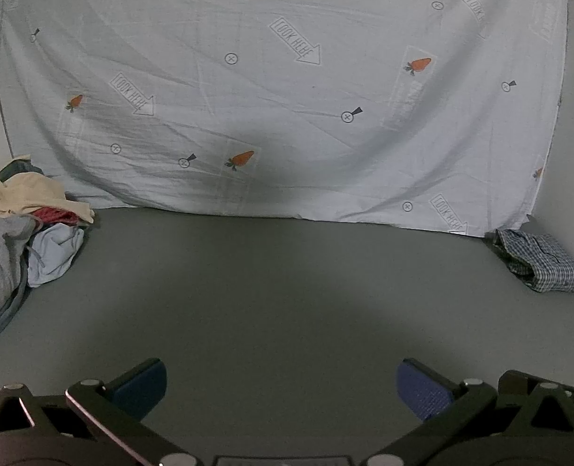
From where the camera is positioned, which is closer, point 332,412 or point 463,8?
point 332,412

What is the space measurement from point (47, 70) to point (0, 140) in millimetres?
246

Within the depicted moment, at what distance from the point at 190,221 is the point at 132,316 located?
1.227 ft

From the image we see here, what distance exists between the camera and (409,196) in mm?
918

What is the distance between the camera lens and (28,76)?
2.367 feet

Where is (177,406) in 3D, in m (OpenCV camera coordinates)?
(-0.136, 0.210, 0.377)

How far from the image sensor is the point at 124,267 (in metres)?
0.648

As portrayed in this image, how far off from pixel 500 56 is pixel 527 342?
749mm

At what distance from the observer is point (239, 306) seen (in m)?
0.566

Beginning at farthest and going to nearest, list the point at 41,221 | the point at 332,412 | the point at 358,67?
the point at 358,67 → the point at 41,221 → the point at 332,412

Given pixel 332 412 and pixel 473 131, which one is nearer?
pixel 332 412

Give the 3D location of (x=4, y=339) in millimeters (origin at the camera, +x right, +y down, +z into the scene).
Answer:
(-486, 164, 436)

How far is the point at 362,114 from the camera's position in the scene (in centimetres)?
80.7

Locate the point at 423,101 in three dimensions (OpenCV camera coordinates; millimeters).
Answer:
(340, -340, 796)

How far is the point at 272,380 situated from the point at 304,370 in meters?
0.047

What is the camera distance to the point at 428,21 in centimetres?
71.7

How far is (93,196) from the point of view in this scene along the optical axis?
890 millimetres

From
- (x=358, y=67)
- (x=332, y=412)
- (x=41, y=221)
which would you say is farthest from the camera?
(x=358, y=67)

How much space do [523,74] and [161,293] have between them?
108.7 cm

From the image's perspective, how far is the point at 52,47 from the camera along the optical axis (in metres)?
0.699

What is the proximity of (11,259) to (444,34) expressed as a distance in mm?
1089

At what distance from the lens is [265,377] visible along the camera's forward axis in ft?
1.426
